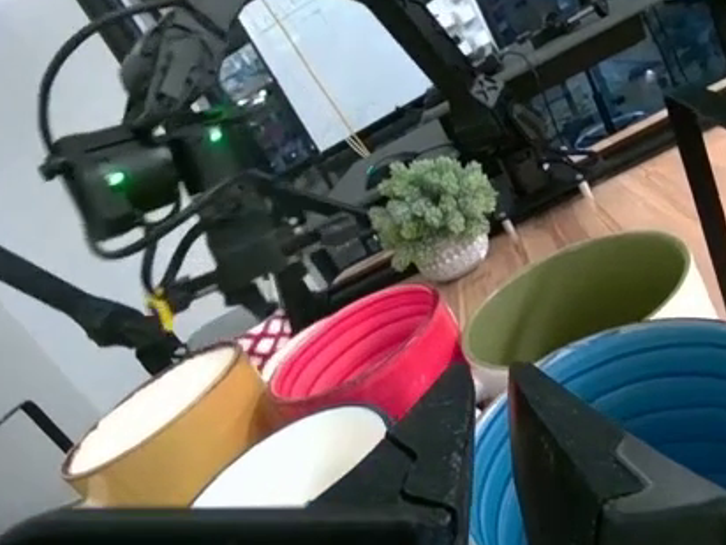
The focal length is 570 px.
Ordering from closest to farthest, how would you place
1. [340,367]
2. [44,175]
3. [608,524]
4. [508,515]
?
[608,524] < [508,515] < [340,367] < [44,175]

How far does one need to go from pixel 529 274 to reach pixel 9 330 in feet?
10.71

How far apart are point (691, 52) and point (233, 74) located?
2582 millimetres

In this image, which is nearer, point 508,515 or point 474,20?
point 508,515

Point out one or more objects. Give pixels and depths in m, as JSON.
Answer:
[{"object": "blue mug", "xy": [665, 413], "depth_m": 0.148}]

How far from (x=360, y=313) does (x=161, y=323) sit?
24.9 centimetres

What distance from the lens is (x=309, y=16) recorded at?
3109 mm

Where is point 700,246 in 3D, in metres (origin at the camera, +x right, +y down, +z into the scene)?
(0.284, -0.023, 0.448)

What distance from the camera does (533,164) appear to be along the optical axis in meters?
0.72

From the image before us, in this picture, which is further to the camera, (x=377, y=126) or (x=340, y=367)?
(x=377, y=126)

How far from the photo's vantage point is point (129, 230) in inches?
17.76

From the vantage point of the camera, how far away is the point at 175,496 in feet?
0.79

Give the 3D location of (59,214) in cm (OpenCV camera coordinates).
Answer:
(-147.8, -28.3, 301.7)

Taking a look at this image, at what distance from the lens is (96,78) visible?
10.012 feet

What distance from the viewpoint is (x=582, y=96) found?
3265 mm

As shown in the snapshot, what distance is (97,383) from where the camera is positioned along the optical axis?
3.14m

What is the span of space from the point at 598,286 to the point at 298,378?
0.14 meters

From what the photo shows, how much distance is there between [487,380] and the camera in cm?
19.9
